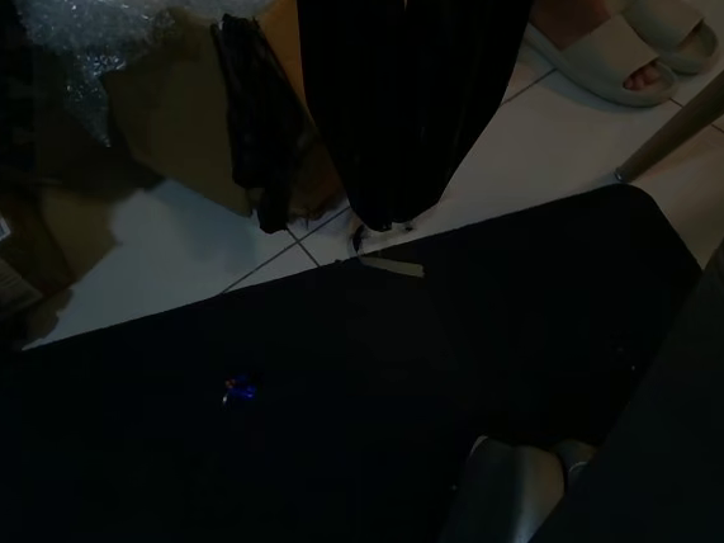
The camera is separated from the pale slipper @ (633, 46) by 93.1 cm.
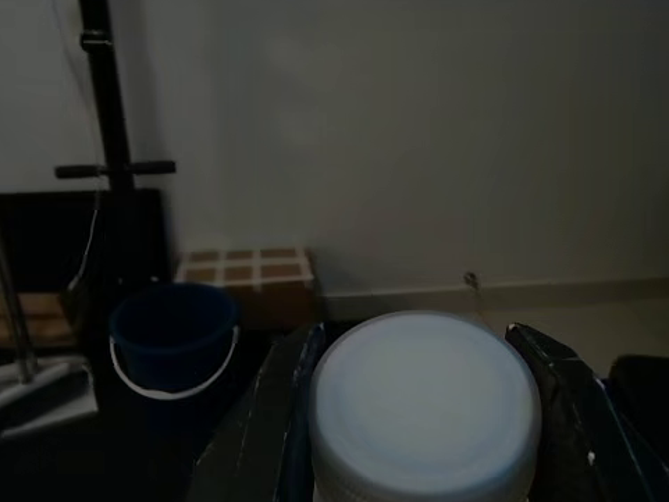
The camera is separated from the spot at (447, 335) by 9.3 cm.
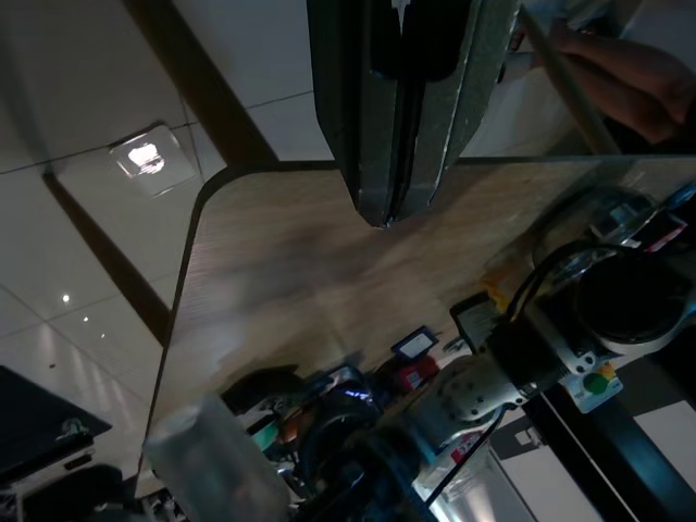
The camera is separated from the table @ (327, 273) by 37.8 cm.
